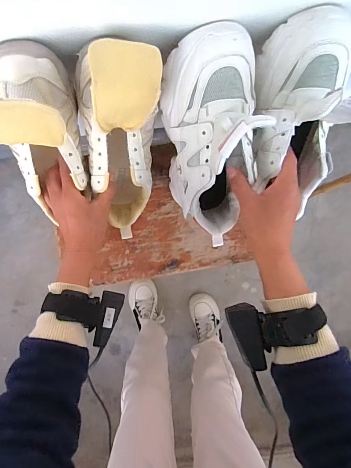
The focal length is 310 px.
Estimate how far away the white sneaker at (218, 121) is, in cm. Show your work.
Edge pixels: (197, 28), (222, 245)
True size across the line of sight ~ 26.2 cm
Size in pixels = sqrt((222 - 197)**2 + (245 - 28)**2) = 218 px
Distance = focal length * true size / size in pixels = 310 * 26.2 / 218 = 37.3 cm
